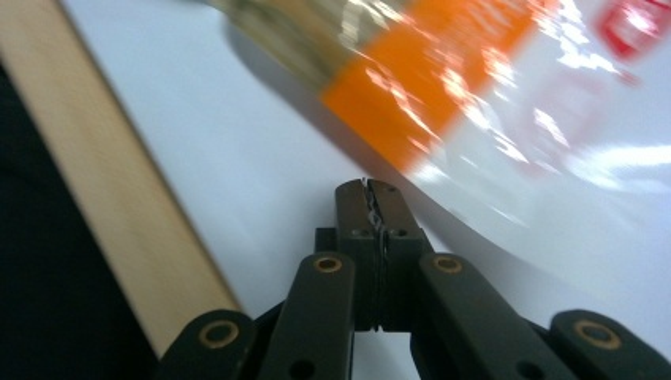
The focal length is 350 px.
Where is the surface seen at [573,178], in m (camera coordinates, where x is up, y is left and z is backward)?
(0.005, -0.104, -0.148)

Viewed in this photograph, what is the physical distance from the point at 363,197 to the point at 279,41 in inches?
3.34

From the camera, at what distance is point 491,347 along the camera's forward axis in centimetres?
4.9

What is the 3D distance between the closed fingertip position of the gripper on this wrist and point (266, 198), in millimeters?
46

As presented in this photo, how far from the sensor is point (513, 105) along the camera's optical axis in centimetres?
14.8

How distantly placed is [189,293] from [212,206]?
34 mm

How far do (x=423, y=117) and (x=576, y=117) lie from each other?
0.072 metres

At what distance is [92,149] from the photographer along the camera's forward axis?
13.7 centimetres

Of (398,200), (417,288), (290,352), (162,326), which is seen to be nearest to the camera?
(290,352)

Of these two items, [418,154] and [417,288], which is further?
[418,154]

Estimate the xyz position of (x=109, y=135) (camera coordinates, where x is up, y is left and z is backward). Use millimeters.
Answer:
(22, 92, -139)

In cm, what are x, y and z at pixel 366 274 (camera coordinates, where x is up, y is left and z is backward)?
(-2.0, -0.7, -8.0)

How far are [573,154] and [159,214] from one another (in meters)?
0.176

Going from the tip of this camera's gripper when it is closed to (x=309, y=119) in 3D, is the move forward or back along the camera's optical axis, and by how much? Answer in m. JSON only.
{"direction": "forward", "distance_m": 0.038}

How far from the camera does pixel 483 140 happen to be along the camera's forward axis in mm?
144

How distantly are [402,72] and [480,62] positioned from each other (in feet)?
0.115

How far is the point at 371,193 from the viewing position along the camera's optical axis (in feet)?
0.355

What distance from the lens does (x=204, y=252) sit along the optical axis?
0.135 meters

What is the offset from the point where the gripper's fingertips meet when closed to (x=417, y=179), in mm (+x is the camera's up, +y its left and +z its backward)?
(10, -24, -24)

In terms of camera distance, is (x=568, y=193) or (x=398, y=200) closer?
(x=398, y=200)

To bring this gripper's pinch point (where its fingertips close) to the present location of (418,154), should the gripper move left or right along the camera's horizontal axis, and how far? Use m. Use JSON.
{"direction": "right", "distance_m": 0.024}

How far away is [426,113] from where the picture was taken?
140mm

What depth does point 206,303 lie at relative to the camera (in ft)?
0.433

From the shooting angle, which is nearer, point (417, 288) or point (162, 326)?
point (417, 288)

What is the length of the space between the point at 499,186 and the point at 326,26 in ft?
0.320

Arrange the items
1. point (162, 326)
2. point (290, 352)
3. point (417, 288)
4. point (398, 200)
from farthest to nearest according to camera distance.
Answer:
1. point (162, 326)
2. point (398, 200)
3. point (417, 288)
4. point (290, 352)

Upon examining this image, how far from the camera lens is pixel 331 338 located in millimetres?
53
